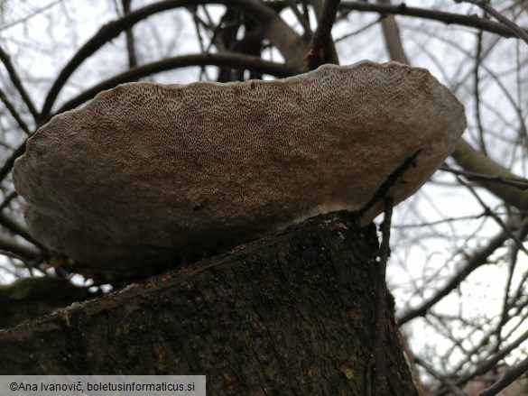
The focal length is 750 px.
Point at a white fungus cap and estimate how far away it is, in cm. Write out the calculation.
Pixel: (229, 159)
Edges: (27, 198), (464, 115)
Size in pixels = sqrt((464 - 27)^2 + (198 - 115)^2) = 445 px
Actual size: about 15.0 cm
Distance = focal length * actual size / size in pixels = 750 * 15.0 / 445 = 25.3 cm
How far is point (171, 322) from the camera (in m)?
0.232
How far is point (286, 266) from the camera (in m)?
0.248
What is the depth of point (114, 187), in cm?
25.7
